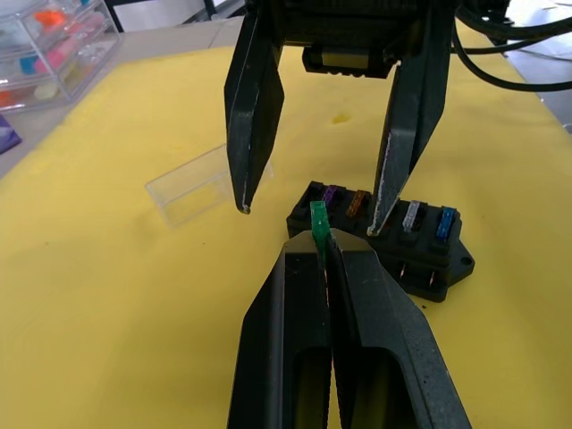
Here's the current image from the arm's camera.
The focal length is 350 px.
[INFO] sensor-to-spot at pixel [288, 14] distance: 13 centimeters
[INFO] Euclidean the spot at pixel [472, 273]–the green fuse near [319, 226]: 14 centimeters
[INFO] camera depth of the green fuse near [319, 226]: 9 centimeters
[INFO] distance from camera to the spot at pixel [109, 44]: 61 centimeters
[INFO] the spot at pixel [472, 273] depth: 20 centimeters
